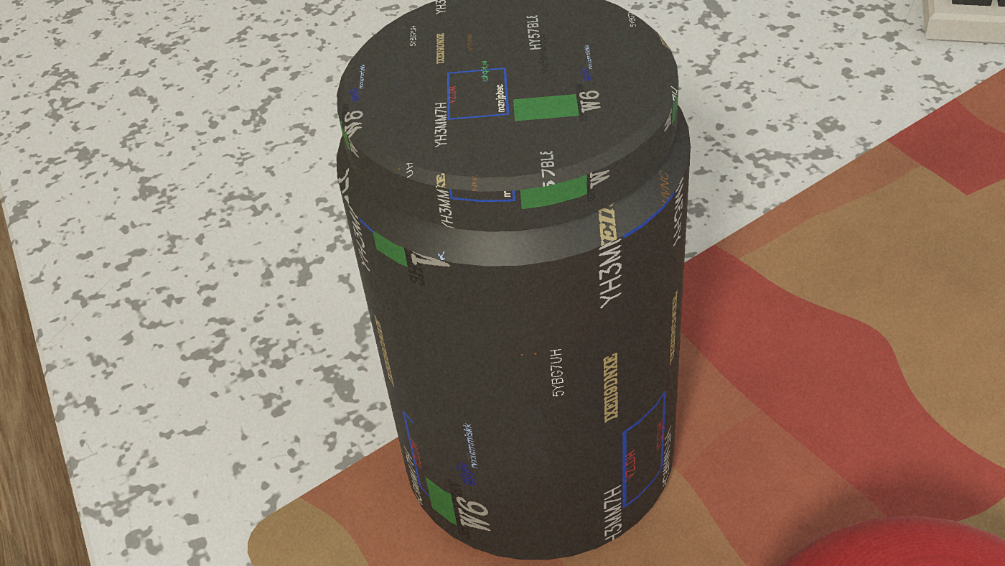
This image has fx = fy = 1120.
Need the closer of the jar seen at <522, 261> and the point at <349, 267> to the camera. -> The jar seen at <522, 261> is closest.
I want the one farther from the camera, the point at <59, 441> or the point at <516, 240>. -> The point at <59, 441>, it's more distant.
i need the depth for the point at <565, 0>
Roughly is fine. -> The point at <565, 0> sits about 273mm away.
Along the viewing direction, how far away is the point at <615, 389>? Roughly is fine. -> 277mm, roughly.
